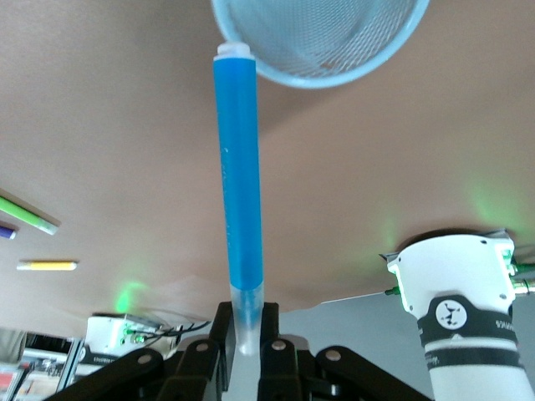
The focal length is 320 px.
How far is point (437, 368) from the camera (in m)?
0.424
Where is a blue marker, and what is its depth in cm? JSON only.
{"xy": [235, 64], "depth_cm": 11.1}
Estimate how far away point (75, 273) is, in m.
0.729
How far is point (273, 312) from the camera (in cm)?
14.8
